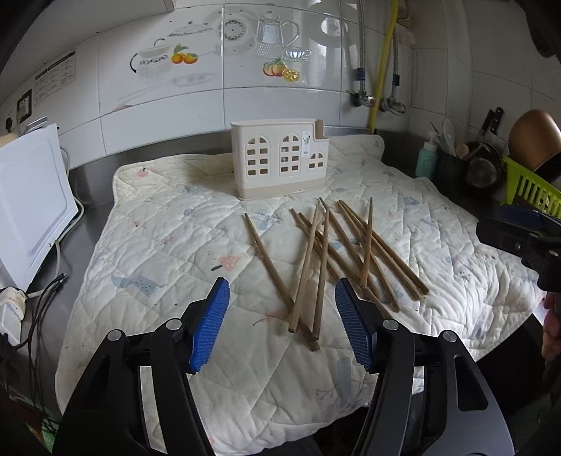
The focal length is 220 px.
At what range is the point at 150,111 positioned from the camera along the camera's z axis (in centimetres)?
39.2

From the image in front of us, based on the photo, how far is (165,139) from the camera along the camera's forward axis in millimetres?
445

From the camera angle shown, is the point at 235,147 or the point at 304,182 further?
the point at 304,182

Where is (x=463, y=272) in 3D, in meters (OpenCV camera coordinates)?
(0.262, 0.066, 0.228)

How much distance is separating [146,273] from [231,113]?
419mm

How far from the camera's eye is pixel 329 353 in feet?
0.534

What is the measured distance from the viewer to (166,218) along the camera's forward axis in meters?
0.346

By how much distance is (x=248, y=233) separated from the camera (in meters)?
0.311

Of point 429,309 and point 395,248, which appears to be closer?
point 429,309

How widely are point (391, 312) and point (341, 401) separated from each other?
0.108 meters

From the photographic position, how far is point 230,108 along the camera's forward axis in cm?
46.6

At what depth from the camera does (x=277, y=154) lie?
37.7cm

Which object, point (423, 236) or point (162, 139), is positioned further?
point (162, 139)

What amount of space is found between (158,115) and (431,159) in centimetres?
76.9

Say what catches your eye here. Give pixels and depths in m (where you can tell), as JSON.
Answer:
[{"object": "quilted mat", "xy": [158, 246], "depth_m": 0.281}, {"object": "white appliance", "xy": [32, 203]}, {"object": "cream utensil holder", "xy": [281, 163], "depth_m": 0.388}]

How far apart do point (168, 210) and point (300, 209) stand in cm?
24.6

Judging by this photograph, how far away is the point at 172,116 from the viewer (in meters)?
0.422

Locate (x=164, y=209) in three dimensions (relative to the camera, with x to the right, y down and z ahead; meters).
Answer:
(-0.229, -0.034, 0.374)
